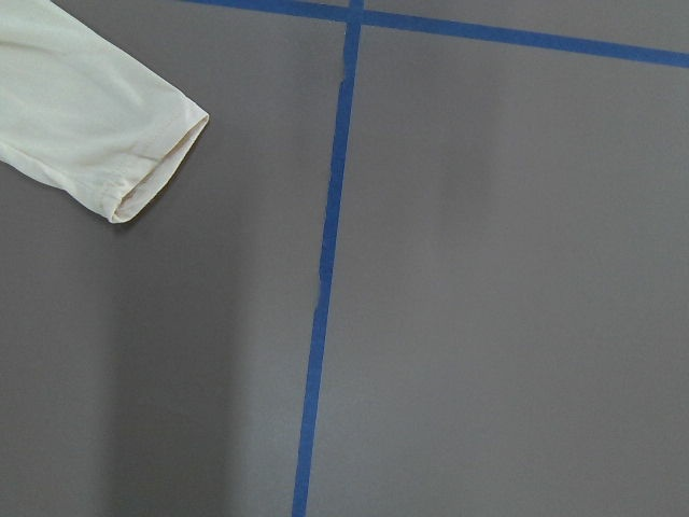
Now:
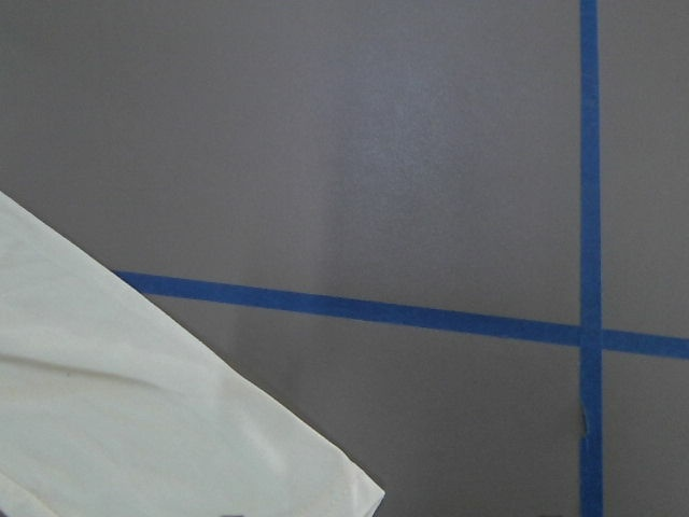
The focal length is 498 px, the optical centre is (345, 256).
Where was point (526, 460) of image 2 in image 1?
[303, 96]
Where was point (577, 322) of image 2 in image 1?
[347, 5]
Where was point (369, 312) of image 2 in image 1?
out of view
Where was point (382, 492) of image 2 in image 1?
[206, 114]
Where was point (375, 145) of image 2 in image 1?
out of view
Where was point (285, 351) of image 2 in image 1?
[137, 23]
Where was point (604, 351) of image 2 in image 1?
[362, 25]
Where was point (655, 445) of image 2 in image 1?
[387, 87]
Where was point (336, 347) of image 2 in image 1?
[174, 20]
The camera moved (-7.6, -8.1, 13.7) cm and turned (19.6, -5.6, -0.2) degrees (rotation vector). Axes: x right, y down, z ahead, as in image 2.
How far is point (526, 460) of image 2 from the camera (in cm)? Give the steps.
Match in image 1: (303, 96)
Lens distortion: small
Corrected for the turn = (303, 96) rotated by (-19.6, 5.6, 0.2) degrees = (353, 272)
Shift in y = 272 - 460 = -188 px
Pixels from centre = 272 - 256 = 16 px
Depth = (focal length * move down - pixels from centre * move ahead) / shift = (498 * (-8.1) - 16 * 13.7) / (-188) = (-4033.8 - 219.2) / (-188) = -4253 / (-188) = 22.6 cm
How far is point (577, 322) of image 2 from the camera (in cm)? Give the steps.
Match in image 1: (347, 5)
Lens distortion: small
Corrected for the turn = (347, 5) rotated by (-19.6, 5.6, 0.2) degrees = (394, 193)
Shift in x = 394 - 577 = -183 px
Pixels from centre = 394 - 345 = 49 px
Depth = (focal length * move right - pixels from centre * move ahead) / shift = (498 * (-7.6) - 49 * 13.7) / (-183) = (-3784.8 - 671.3) / (-183) = -4456.1 / (-183) = 24.4 cm
